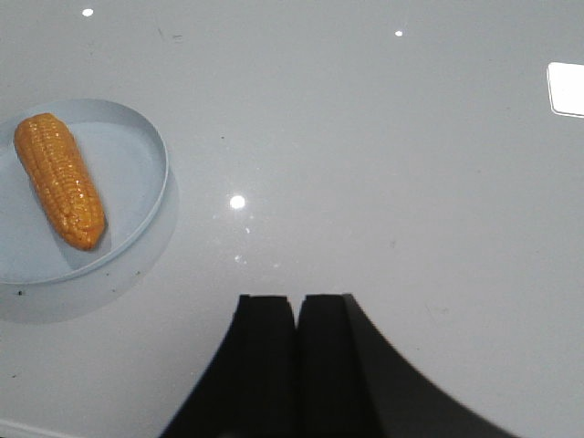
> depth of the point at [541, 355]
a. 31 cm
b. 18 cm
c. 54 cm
a.
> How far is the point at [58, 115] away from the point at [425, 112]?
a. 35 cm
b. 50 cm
a.
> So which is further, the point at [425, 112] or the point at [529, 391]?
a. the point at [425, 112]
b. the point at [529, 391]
a.
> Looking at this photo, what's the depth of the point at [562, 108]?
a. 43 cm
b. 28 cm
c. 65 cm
a.
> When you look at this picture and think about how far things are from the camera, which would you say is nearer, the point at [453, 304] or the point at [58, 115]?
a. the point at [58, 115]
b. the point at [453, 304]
b.
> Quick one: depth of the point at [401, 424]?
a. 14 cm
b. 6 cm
b.
